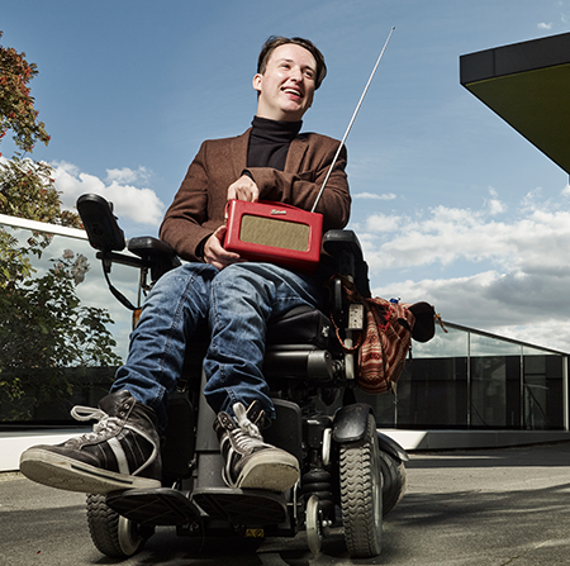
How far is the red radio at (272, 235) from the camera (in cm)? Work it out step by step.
Edge pixels: (225, 223), (321, 243)
Real span ≈ 29.9 cm
Span in pixels = √((321 − 225)² + (243 − 223)²) = 98 px
Focal length ≈ 640 px
Depth = focal length × real span ÷ span in pixels = 640 × 29.9 ÷ 98 = 195.3 cm
